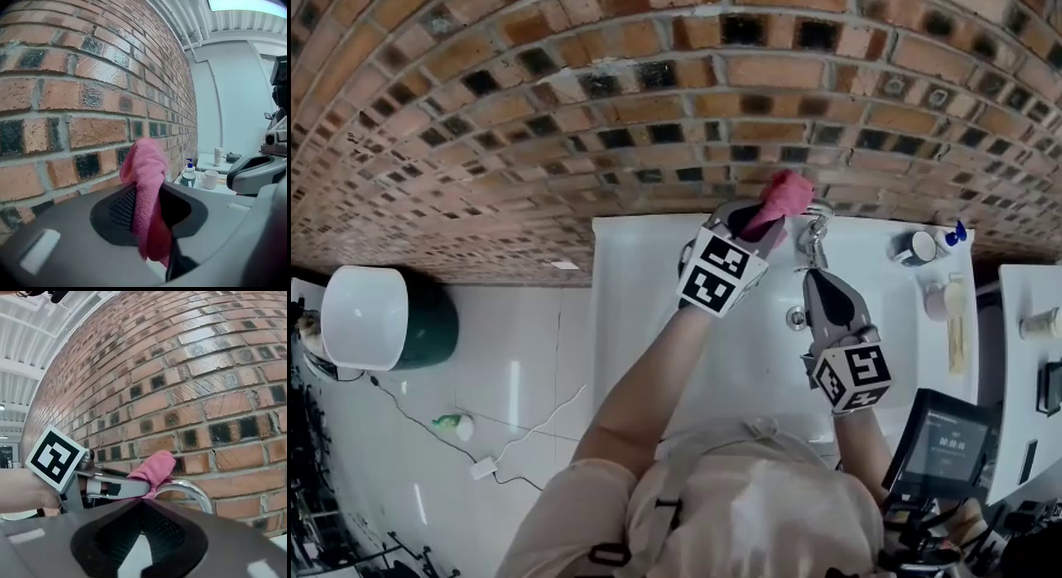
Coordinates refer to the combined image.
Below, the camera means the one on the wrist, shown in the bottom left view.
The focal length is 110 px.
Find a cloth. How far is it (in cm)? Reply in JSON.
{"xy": [155, 466], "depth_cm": 19.0}
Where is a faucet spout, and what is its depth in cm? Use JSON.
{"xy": [193, 491], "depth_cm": 17.3}
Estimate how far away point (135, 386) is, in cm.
33.4
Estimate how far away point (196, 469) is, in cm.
24.6
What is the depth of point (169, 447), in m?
0.28
